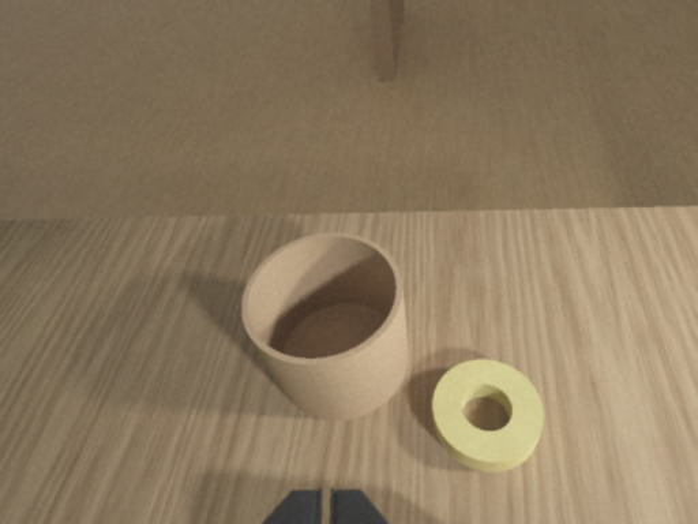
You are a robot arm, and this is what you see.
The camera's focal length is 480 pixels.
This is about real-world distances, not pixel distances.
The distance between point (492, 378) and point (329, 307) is 0.144 meters.
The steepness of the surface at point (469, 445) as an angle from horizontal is 1 degree.
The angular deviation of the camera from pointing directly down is 42 degrees.
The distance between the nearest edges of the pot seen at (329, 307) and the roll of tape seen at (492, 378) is 0.028 meters.
